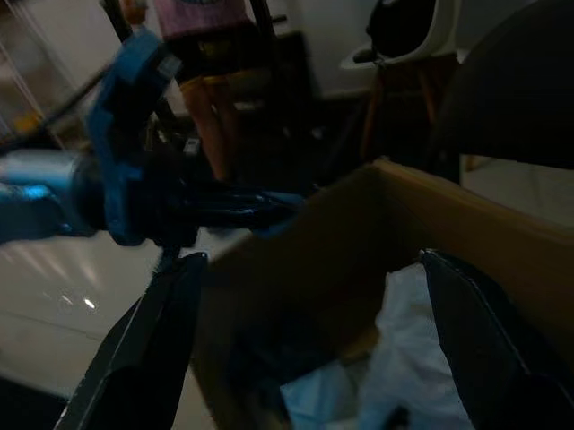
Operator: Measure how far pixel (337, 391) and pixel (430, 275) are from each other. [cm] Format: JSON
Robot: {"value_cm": 35.2}
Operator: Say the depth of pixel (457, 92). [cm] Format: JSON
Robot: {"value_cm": 46.9}
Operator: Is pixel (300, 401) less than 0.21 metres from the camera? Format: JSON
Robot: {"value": false}
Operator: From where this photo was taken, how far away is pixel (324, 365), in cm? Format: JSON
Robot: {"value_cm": 43.1}
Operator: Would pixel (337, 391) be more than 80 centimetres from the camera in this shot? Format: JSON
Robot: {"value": false}
